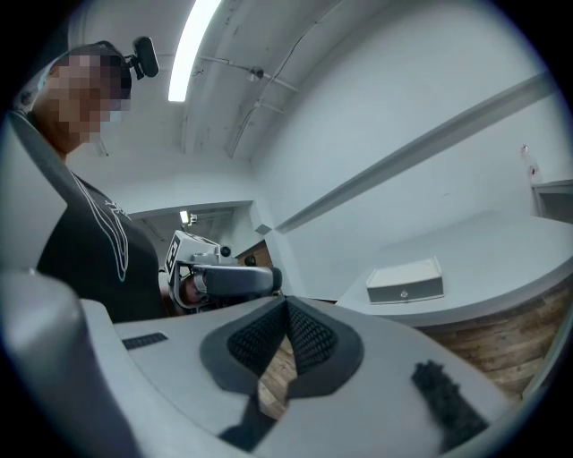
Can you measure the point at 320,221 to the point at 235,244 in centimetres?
326 cm
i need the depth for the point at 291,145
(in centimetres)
164 cm
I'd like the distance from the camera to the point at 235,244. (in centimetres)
412 cm
